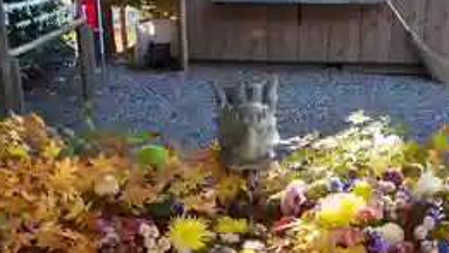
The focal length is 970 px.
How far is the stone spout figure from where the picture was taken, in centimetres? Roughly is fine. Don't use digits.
Two hundred forty-eight centimetres.

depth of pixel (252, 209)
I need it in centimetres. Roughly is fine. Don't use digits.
Two hundred sixty centimetres.

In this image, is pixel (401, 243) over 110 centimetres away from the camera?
Yes.

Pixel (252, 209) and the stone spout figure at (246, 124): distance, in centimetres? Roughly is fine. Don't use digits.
Twenty-five centimetres.

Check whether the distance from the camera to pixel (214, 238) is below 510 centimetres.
Yes.

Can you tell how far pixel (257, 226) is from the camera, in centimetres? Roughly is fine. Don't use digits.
Two hundred fifty-eight centimetres.

